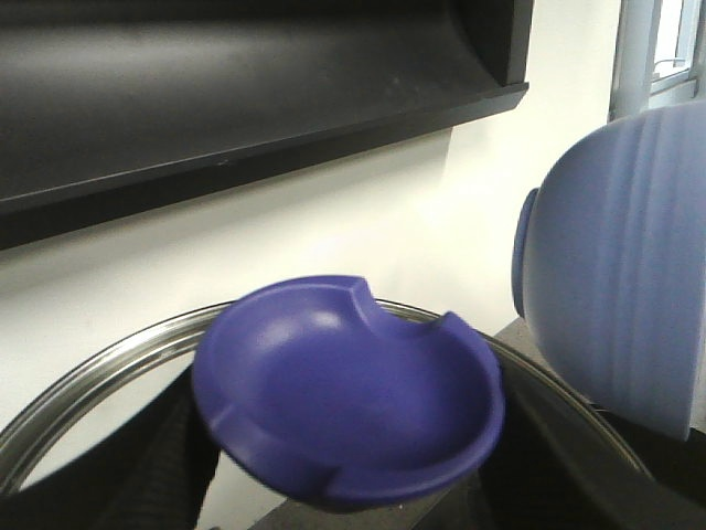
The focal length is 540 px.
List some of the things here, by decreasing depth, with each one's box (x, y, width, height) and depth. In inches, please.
black shelf: [0, 0, 532, 247], 10.3 in
light blue bowl: [513, 102, 193, 336], 7.7 in

